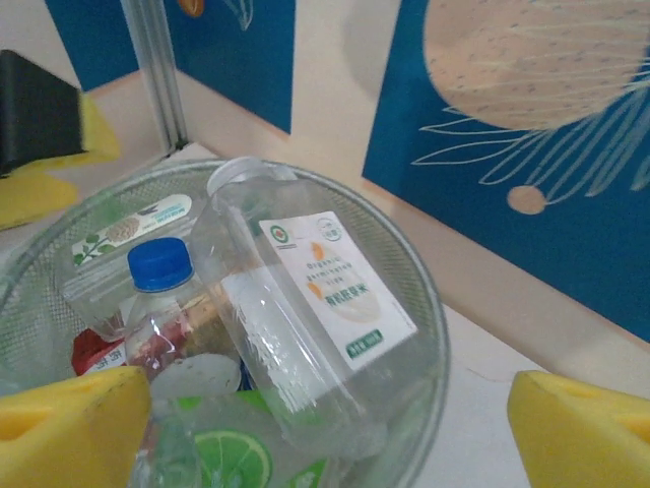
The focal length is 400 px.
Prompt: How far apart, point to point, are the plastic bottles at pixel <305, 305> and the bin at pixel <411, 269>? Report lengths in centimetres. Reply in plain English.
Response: Straight-line distance, the plastic bottles at pixel <305, 305> to the bin at pixel <411, 269>: 10.5 cm.

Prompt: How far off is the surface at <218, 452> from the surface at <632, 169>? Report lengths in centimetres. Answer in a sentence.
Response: The straight-line distance between the surface at <632, 169> and the surface at <218, 452> is 37.5 cm.

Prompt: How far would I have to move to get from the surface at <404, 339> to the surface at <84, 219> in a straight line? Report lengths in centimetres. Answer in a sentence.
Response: In the real scene, the surface at <404, 339> and the surface at <84, 219> are separated by 22.2 cm, point to point.

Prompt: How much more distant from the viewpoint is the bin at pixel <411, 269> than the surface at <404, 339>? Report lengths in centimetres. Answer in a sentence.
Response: The depth of the bin at pixel <411, 269> minus the depth of the surface at <404, 339> comes out to 6.4 cm.

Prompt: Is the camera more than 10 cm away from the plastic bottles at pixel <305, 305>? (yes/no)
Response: Yes

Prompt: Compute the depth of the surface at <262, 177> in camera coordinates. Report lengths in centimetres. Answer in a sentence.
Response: The surface at <262, 177> appears at a camera distance of 23.4 cm.

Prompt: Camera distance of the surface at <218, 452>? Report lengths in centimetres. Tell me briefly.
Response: The surface at <218, 452> is at a depth of 18.3 cm.

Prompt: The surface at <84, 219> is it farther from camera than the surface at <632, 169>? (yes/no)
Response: No

